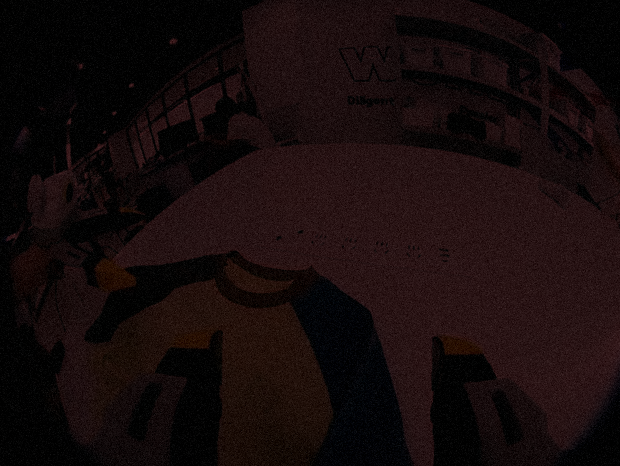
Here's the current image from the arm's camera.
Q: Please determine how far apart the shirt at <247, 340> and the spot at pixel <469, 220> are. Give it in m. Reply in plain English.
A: Around 0.358 m.
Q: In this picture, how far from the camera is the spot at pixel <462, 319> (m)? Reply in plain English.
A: Approximately 0.157 m.
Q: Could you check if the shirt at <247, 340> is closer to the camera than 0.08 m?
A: No.
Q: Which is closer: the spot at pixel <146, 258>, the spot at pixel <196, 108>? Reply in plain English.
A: It looks like the spot at pixel <146, 258> is nearer.
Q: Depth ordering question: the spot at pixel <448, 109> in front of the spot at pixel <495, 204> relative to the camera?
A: No.
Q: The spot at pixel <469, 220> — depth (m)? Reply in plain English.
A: Its depth is about 0.275 m.
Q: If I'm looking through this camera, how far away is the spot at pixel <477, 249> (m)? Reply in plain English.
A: It's 0.225 m away.
